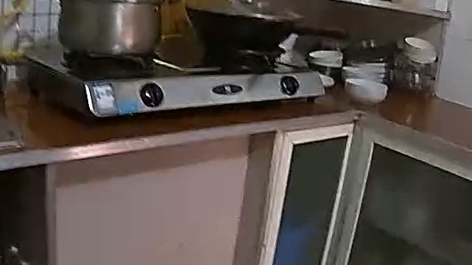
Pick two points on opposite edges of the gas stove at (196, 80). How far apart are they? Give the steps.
True size ~ 76.8 cm
Edge pixels: (28, 80), (320, 80)
Size in pixels = 320 - 28 = 292 px
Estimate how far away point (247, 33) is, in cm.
135.0
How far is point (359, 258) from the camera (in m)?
1.55
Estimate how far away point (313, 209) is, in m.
1.49
